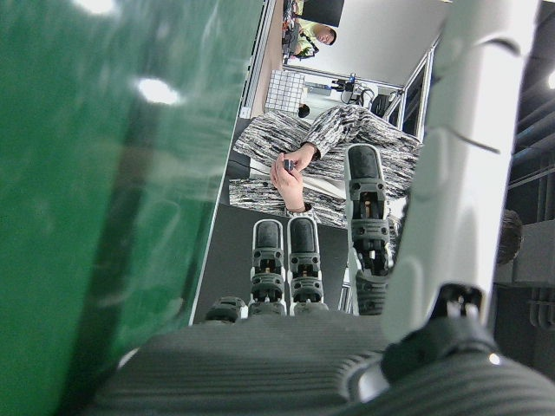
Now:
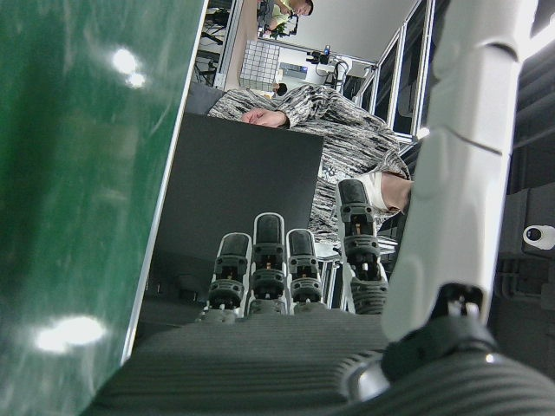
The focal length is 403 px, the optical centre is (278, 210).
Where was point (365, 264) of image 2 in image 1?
moved
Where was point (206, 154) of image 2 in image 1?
[228, 244]
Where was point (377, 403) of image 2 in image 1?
on the gripper
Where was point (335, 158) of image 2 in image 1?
hidden
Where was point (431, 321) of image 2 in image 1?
on the gripper
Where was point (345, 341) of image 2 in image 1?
on the gripper
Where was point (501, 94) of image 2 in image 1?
moved
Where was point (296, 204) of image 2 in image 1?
hidden
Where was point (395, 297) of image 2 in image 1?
on the gripper
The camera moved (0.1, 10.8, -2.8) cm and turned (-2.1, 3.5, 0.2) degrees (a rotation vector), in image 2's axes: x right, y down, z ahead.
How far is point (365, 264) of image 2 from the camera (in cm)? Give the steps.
Match in image 1: it moved, so can't triangulate
Depth by eye ≈ 19.3 cm
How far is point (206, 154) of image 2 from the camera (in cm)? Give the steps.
Match in image 1: (228, 244)
Lens distortion: small
With the camera's turn undone = (228, 244) rotated by (2.1, -3.5, -0.2) degrees = (203, 230)
Shift in y = 230 - 154 = 76 px
Pixels from centre = 230 - 210 = 20 px
Depth = (focal length × move down - pixels from centre × move ahead) / shift = (403 × 10.8 - 20 × (-2.8)) / 76 = (4352.4 - (-56)) / 76 = 4408.4 / 76 = 58.0 cm
